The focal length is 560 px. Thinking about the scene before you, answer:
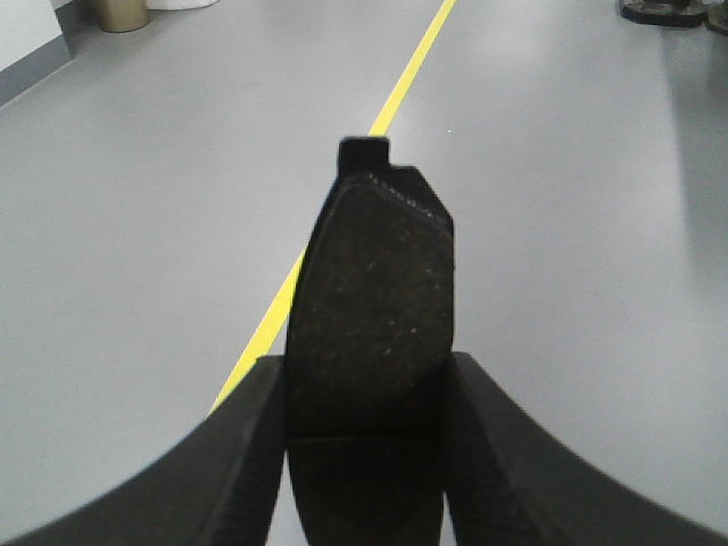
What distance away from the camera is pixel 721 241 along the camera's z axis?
162.7cm

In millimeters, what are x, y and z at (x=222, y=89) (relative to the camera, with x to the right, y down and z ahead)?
(-582, -686, 2326)

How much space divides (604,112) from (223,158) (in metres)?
1.43

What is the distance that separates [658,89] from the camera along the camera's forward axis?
2273mm

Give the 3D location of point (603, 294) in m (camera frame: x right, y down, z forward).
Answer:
(0.632, 0.103, 1.486)

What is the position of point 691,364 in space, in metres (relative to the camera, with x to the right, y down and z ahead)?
(0.767, 0.257, 1.325)

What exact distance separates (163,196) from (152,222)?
128mm

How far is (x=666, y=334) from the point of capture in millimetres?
1389

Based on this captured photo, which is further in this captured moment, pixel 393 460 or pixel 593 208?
pixel 593 208

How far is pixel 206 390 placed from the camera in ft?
4.22

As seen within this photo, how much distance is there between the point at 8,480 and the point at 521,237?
4.537ft

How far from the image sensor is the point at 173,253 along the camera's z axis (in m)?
1.62

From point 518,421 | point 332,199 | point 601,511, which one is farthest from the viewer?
point 332,199

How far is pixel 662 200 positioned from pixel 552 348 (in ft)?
2.44

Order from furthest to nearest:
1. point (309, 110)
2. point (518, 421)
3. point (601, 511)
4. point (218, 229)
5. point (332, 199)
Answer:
point (309, 110), point (218, 229), point (332, 199), point (518, 421), point (601, 511)

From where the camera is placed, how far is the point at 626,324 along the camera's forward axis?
1.41m

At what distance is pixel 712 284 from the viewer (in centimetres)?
150.4

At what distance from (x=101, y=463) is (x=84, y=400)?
0.568 ft

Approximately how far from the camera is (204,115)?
7.140ft

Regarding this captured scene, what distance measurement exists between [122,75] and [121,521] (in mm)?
2693

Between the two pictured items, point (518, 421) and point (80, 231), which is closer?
point (518, 421)

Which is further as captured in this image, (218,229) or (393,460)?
(218,229)

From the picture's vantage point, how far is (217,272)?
5.116 feet
